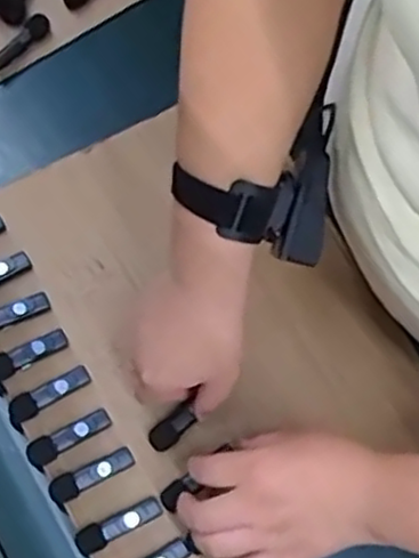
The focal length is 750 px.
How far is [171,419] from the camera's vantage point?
0.554 m

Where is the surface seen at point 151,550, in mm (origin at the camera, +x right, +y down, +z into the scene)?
(-42, 199, 536)

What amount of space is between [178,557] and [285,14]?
1.185ft

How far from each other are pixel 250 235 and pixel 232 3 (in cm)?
13.0

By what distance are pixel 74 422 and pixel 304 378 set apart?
180 millimetres

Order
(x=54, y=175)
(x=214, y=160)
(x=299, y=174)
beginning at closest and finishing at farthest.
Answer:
(x=214, y=160) < (x=299, y=174) < (x=54, y=175)

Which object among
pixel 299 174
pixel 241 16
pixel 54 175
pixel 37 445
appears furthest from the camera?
pixel 54 175

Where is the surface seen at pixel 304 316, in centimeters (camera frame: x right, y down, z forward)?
(7.4, 3.0, 59.5)

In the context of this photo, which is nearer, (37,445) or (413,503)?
(413,503)

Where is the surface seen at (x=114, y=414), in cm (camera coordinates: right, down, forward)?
(-7.1, 10.1, 55.4)

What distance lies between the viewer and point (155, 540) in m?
0.539

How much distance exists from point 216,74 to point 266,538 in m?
0.280

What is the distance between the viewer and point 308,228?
482mm

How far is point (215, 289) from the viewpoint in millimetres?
474

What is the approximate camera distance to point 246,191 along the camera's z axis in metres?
0.439

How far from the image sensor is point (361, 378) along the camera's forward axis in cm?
60.2

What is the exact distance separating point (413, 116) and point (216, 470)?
25.2 centimetres

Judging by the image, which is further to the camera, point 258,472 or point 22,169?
point 22,169

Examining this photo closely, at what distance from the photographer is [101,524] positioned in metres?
0.526

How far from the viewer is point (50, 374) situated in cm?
56.0

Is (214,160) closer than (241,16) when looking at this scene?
No

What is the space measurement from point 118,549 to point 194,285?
208 millimetres

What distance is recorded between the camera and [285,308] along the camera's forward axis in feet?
1.929
